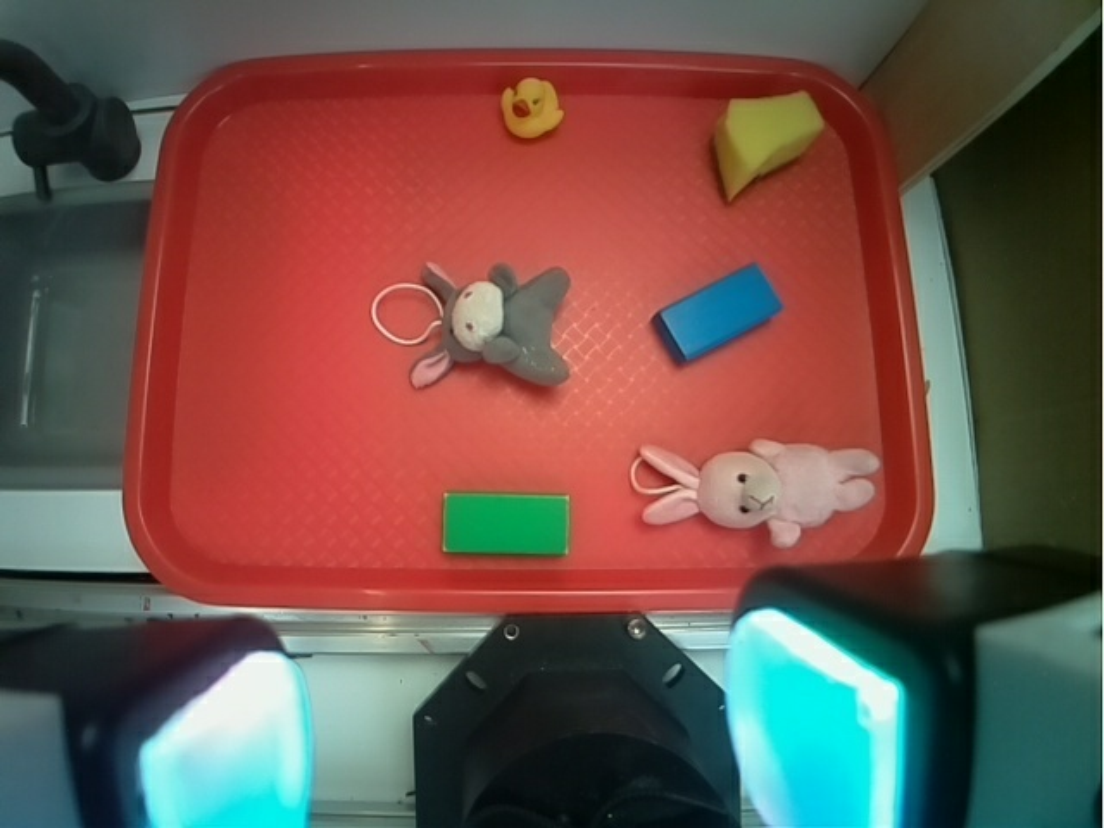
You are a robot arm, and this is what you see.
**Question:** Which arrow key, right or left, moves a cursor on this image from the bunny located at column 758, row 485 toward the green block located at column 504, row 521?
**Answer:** Left

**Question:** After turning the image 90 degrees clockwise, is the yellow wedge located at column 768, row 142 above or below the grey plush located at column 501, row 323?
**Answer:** Below

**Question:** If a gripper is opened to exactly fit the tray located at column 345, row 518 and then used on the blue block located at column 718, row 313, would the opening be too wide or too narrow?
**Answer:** Too wide

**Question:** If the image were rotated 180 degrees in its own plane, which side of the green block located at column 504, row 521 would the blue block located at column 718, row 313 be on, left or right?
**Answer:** Left

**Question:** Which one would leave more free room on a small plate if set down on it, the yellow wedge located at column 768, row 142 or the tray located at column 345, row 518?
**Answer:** The yellow wedge

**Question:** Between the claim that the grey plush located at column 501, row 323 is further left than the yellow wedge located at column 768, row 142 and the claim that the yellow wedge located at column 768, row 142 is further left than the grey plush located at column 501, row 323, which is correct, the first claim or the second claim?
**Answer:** The first claim

